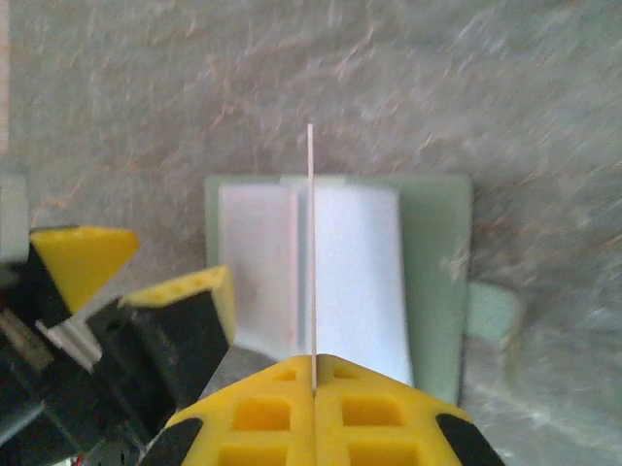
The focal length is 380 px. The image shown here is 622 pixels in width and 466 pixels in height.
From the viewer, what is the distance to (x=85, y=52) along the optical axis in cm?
35.2

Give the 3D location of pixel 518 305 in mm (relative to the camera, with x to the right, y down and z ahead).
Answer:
(77, 29, 143)

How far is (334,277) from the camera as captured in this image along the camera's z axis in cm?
18.4

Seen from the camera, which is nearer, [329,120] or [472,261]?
[472,261]

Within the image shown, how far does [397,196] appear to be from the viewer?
168mm

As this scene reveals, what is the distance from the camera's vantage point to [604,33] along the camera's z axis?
123 millimetres

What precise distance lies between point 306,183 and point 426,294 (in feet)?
0.266

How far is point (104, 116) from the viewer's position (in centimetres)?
33.6

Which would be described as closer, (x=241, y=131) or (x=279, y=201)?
(x=279, y=201)

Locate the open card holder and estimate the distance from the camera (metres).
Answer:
[437, 262], 0.160 metres

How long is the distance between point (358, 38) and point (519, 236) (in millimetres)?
114

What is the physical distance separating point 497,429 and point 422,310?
0.176ft

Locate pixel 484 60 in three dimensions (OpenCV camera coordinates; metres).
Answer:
(0.065, -0.065, 0.145)

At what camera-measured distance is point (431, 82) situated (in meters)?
0.158

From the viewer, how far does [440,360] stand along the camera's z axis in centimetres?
16.2

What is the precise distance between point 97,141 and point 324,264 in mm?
278

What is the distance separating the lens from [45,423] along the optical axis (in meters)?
0.163

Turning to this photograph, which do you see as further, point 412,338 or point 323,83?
point 323,83

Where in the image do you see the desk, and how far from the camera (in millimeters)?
(437, 97), 156 millimeters
